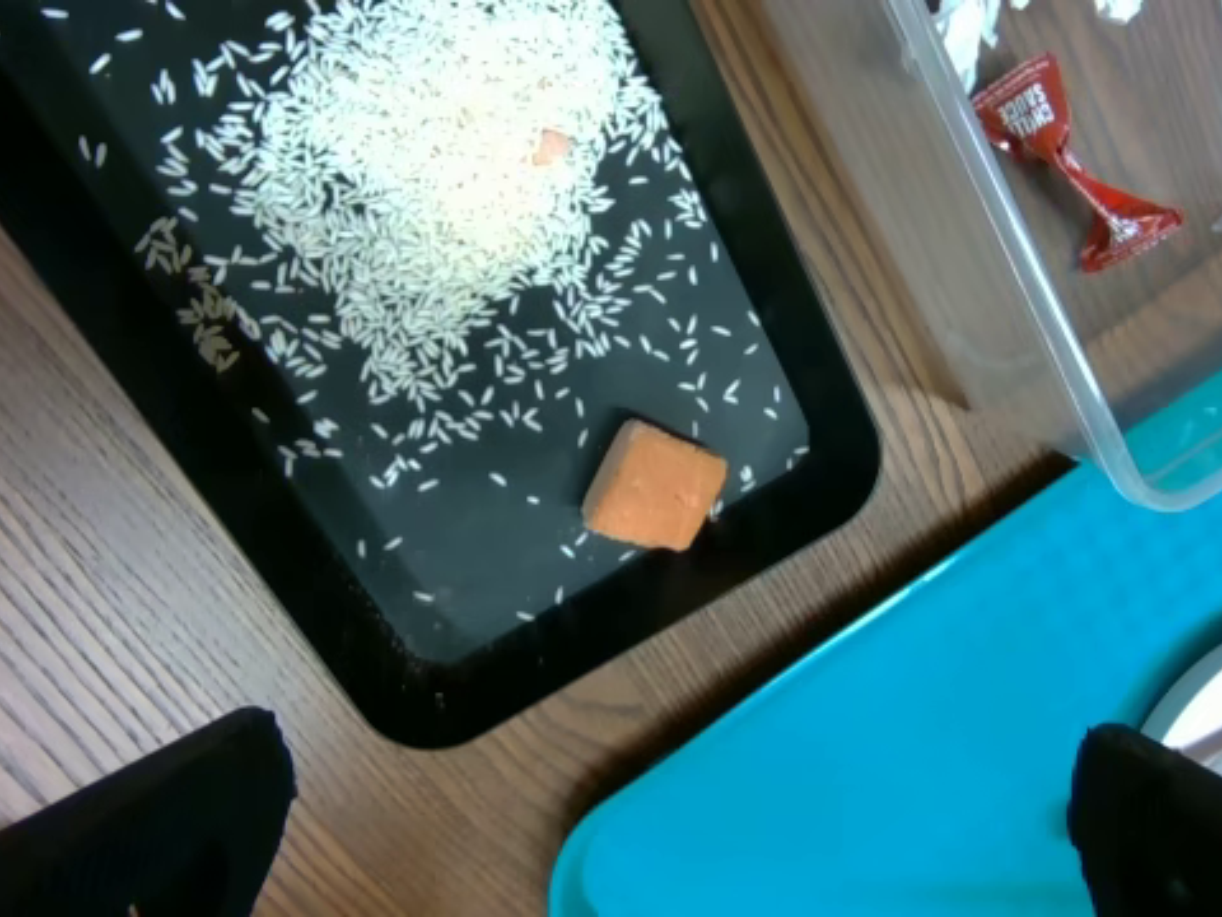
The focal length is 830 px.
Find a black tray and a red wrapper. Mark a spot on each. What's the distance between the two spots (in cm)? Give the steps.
Black tray: pixel (456, 622), depth ≈ 29.3 cm
Red wrapper: pixel (1022, 105), depth ≈ 27.8 cm
Gap in the image plane ≈ 26.3 cm
Depth gap = 29.3 - 27.8 = 1.5 cm
Distance = √(gap in the image plane² + depth gap²) = √(26.3² + 1.5²) = 26.3 cm
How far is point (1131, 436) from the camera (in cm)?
33.6
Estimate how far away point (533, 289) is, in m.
0.27
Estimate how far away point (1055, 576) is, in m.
0.34
